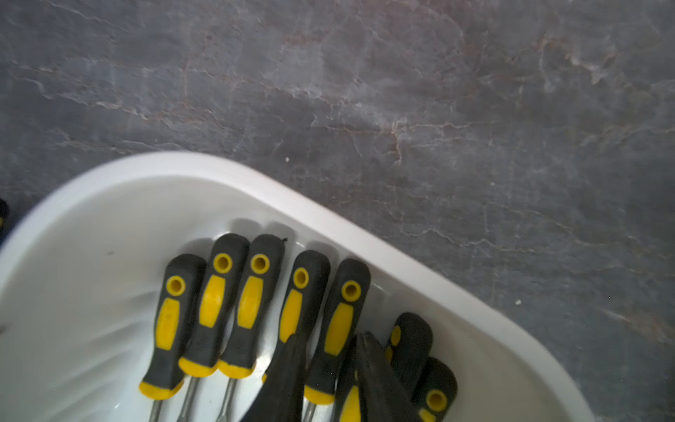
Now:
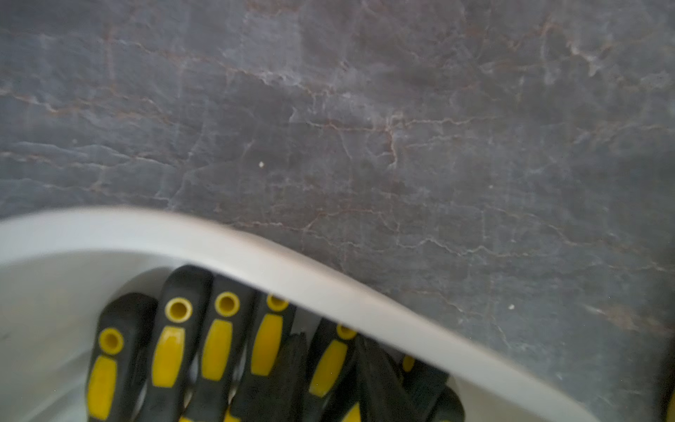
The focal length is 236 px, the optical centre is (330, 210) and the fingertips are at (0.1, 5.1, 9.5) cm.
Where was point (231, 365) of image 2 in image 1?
[260, 317]
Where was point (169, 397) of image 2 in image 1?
[209, 337]
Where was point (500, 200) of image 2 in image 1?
[502, 197]
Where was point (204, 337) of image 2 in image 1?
[241, 291]
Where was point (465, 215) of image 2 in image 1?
[467, 209]
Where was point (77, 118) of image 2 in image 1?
[160, 124]
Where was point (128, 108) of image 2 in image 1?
[194, 116]
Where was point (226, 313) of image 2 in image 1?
[259, 271]
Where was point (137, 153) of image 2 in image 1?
[197, 149]
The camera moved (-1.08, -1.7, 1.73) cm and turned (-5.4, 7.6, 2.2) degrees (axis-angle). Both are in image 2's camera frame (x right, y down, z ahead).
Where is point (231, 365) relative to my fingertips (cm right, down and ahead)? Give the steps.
In image 1: (260, 317)
Lens distortion: small
Corrected for the turn = (260, 317) rotated by (5.4, -7.6, -2.2) degrees = (232, 299)
Parallax in y = 299 - 365 = -66 px
Pixels from centre = 299 - 210 = 89 px
Depth = (focal length * move down - pixels from centre * move ahead) / parallax = (236 * (-1.7) - 89 * 1.73) / (-66) = (-401.2 - 153.97) / (-66) = -555.17 / (-66) = 8.4 cm
Right of the camera ~ -3.5 cm
Down from the camera ~ 5.2 cm
Offset = (right, down, depth) - fingertips = (-3.5, 5.2, 8.4) - (0.1, 5.1, 9.5) = (-3.6, 0.1, -1.1) cm
Is that point where the fingertips would close? maybe
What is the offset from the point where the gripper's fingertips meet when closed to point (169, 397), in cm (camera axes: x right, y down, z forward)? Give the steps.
In image 1: (209, 337)
Lens distortion: small
Corrected for the turn = (209, 337) rotated by (5.4, -7.6, -2.2) degrees = (178, 323)
Parallax in y = 323 - 397 = -74 px
Pixels from centre = 323 - 210 = 113 px
Depth = (focal length * move down - pixels from centre * move ahead) / parallax = (236 * (-1.7) - 113 * 1.73) / (-74) = (-401.2 - 195.49) / (-74) = -596.69 / (-74) = 8.1 cm
Right of the camera ~ -5.5 cm
Down from the camera ~ 6.0 cm
Offset = (right, down, depth) - fingertips = (-5.5, 6.0, 8.1) - (0.1, 5.1, 9.5) = (-5.6, 0.9, -1.4) cm
Is that point where the fingertips would close? no
